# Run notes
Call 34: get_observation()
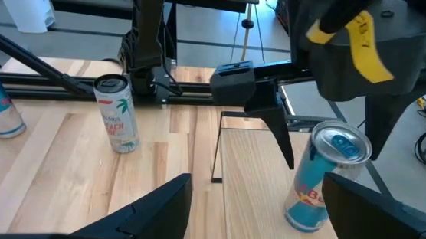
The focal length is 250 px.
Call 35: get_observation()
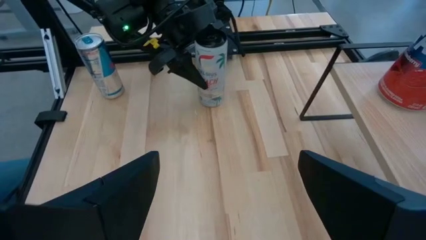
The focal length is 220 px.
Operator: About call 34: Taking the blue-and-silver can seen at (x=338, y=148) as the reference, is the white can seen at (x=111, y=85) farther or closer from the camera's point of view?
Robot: Farther
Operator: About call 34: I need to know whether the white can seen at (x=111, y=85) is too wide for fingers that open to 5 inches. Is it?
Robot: No
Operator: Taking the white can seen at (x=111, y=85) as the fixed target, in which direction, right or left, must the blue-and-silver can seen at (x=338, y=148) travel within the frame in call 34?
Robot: Left
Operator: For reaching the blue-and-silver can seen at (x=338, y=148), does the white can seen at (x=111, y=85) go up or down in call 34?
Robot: Down
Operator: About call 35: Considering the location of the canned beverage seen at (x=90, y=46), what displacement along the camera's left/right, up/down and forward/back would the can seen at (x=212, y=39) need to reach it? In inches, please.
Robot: 8.7 inches left; 0.1 inches down; 0.8 inches forward
